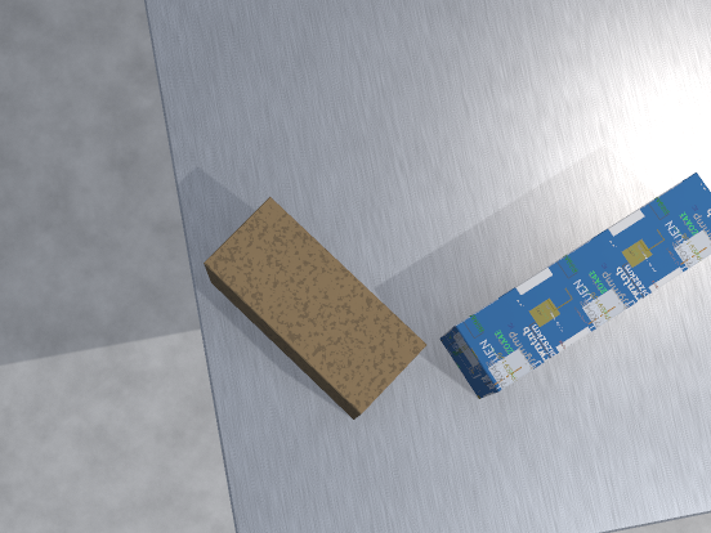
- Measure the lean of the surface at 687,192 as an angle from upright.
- around 90°
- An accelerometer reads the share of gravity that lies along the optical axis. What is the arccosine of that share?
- around 12°
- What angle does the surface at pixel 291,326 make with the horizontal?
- around 0°
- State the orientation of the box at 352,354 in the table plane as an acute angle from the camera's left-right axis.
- around 43°
